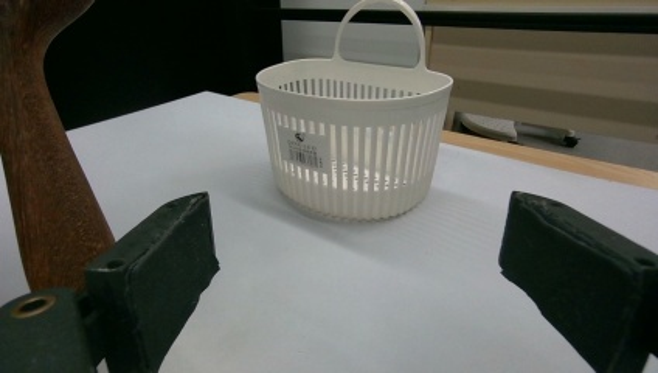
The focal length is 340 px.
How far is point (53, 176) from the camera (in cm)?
12.1
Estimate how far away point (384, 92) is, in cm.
31.0
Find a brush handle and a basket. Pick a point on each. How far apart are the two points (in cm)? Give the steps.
Brush handle: at (44, 170), depth ≈ 11.9 cm
Basket: at (356, 140), depth ≈ 23.6 cm
Gap in the image plane ≈ 12.3 cm
Depth gap = 23.6 - 11.9 = 11.7 cm
Straight-line distance = √(gap in the image plane² + depth gap²) = √(12.3² + 11.7²) = 17.0 cm
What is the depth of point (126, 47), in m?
0.938
